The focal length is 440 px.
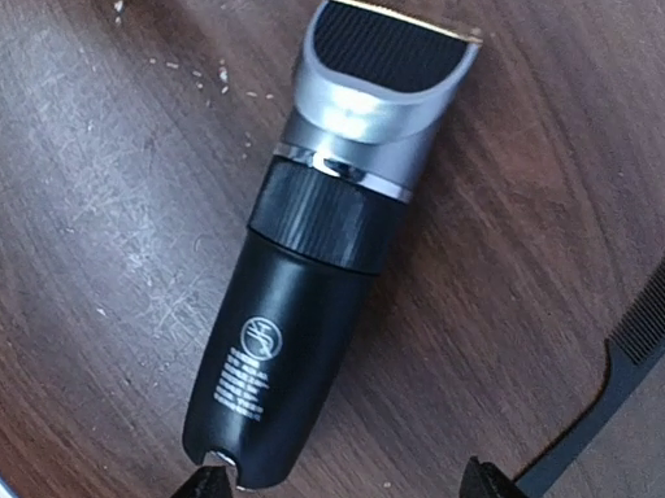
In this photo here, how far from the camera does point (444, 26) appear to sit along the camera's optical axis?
13.0cm

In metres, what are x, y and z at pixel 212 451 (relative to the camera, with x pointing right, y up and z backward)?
(-0.034, -0.056, -0.111)

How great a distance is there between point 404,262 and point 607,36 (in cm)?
11.7

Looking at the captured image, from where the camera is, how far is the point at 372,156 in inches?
3.97

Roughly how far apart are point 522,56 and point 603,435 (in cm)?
16.0

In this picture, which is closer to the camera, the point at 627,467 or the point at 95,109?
the point at 95,109

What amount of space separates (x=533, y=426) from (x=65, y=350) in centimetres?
18.6

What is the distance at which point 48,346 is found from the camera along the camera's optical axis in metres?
0.14

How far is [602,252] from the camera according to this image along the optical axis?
0.472ft

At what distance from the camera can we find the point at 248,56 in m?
0.13

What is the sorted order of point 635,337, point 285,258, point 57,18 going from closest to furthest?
point 285,258 < point 57,18 < point 635,337

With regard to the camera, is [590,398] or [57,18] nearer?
[57,18]

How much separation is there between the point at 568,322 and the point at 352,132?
0.364ft

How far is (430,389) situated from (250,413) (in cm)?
7.1

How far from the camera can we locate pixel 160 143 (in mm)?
134

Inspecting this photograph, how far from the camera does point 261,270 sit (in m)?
0.11

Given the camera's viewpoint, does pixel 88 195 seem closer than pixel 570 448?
Yes

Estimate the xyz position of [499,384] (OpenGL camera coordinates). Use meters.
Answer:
(0.062, -0.050, -0.151)

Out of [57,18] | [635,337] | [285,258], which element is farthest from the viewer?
[635,337]

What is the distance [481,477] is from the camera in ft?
0.28

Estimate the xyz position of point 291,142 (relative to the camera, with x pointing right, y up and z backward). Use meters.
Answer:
(-0.010, 0.026, -0.105)

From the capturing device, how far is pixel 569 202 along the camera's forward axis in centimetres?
14.1

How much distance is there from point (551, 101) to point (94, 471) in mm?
232
